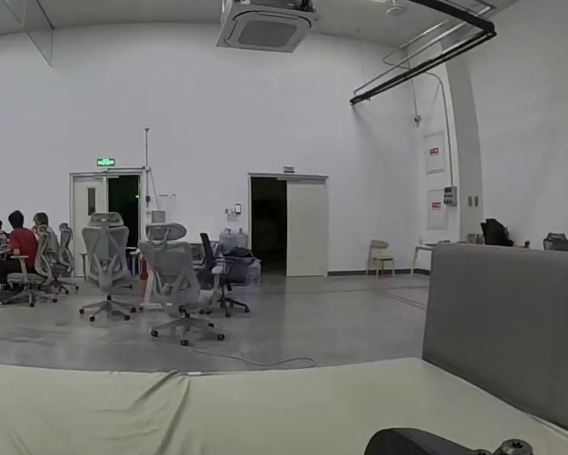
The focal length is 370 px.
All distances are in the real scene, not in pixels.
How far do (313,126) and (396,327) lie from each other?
15.552 feet

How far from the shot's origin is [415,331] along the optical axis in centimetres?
391.2

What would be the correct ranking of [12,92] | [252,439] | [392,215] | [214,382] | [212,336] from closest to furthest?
[252,439] < [214,382] < [212,336] < [12,92] < [392,215]

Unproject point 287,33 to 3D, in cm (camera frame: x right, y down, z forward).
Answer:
(17.4, -225.7, 408.5)

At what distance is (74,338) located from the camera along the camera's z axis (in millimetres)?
2913

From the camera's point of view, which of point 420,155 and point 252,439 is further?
point 420,155

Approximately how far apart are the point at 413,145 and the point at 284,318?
577.8cm

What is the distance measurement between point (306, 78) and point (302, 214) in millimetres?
2825

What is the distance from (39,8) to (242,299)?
6302 mm

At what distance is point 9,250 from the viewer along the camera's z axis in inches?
147.74

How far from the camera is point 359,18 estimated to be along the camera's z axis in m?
6.735

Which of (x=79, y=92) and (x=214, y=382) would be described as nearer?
(x=214, y=382)

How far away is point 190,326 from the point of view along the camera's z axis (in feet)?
11.317

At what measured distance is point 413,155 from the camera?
8321 millimetres

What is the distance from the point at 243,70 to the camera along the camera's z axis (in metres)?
7.090

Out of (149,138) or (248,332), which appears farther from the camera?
(149,138)

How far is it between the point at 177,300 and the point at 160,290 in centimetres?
16.6

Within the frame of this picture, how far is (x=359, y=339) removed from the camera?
3619 mm

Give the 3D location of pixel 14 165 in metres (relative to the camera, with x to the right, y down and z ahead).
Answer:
(-5.022, -1.288, 5.675)

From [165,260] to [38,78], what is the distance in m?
5.667

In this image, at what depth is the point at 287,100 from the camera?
739.2cm

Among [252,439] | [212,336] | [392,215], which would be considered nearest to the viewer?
[252,439]

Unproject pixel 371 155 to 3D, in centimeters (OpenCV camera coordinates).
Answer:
(194.1, -152.9, 799.5)
